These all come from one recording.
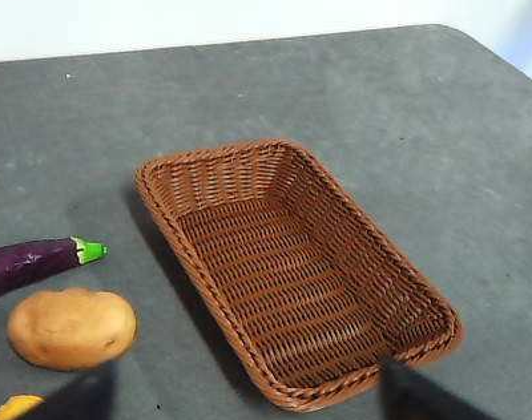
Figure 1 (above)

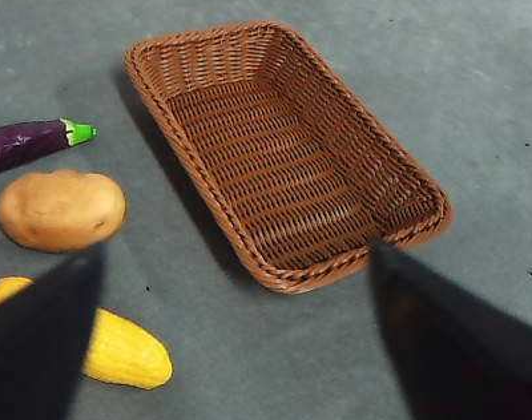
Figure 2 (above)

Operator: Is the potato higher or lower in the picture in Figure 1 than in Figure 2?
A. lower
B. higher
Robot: A
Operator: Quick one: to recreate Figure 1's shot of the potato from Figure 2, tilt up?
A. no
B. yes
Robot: B
